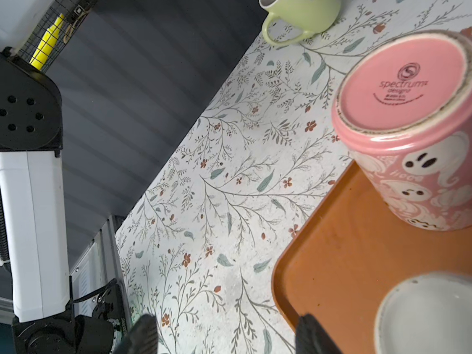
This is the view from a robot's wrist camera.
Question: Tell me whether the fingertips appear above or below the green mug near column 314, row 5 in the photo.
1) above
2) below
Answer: 2)

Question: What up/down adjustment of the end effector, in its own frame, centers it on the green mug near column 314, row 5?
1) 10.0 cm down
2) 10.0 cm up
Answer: 2)

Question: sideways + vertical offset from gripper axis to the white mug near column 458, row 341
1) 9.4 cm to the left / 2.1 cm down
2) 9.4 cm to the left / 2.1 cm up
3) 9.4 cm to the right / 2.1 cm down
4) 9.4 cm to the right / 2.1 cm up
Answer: 3)

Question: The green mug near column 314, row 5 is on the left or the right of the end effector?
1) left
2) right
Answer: 2)

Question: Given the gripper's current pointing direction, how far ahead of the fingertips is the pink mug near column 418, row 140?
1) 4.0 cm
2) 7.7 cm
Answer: 2)

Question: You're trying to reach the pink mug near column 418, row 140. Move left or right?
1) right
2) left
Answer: 1)

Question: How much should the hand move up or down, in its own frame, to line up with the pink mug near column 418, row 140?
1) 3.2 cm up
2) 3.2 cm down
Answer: 1)

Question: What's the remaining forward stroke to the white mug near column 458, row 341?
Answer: 0.9 cm

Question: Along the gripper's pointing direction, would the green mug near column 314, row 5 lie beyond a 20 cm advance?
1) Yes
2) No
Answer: 1)

